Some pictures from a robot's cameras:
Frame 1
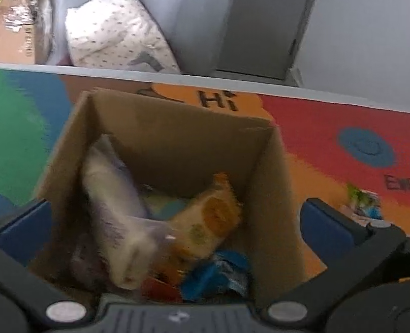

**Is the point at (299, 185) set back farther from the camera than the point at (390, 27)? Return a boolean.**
false

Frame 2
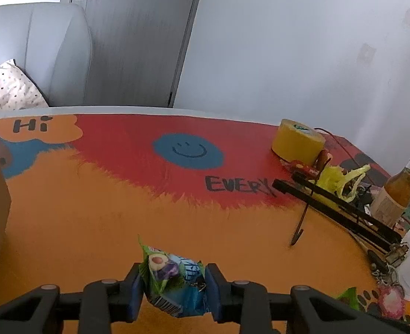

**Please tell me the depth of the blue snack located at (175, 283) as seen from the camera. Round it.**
13 cm

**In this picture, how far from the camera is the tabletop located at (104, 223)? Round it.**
22 cm

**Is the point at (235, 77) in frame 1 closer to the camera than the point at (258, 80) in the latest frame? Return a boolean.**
false

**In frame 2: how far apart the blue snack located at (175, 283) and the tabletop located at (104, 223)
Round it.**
12 cm

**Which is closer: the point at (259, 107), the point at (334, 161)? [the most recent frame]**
the point at (334, 161)

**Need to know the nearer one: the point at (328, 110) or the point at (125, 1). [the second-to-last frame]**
the point at (328, 110)

